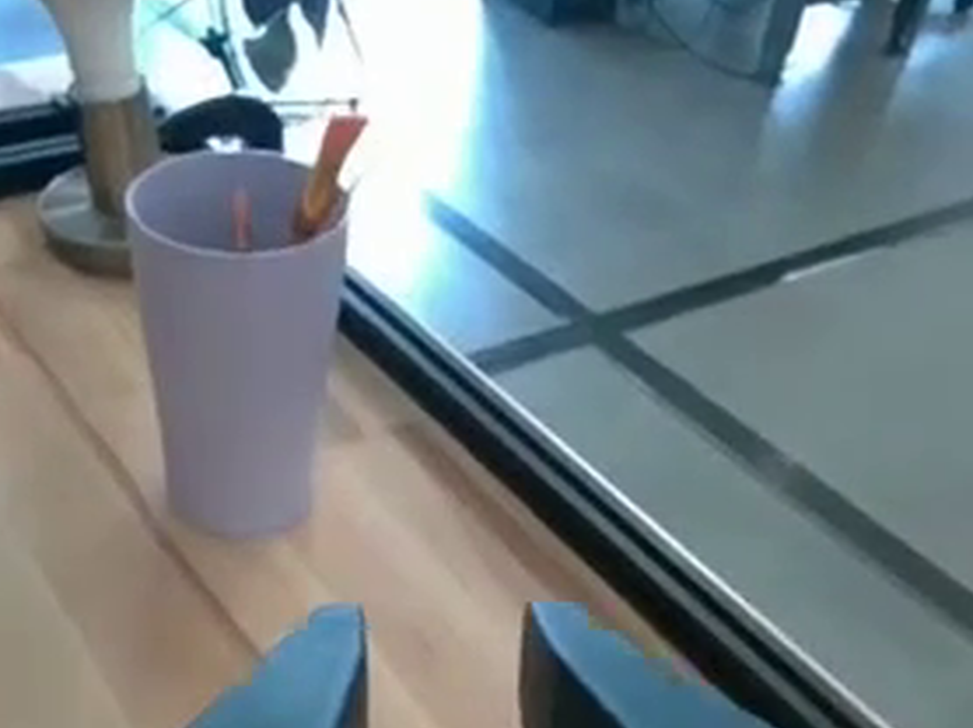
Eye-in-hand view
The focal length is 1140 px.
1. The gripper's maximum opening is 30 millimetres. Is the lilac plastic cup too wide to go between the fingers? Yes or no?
Yes
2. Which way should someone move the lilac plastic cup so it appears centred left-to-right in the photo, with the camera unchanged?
Right
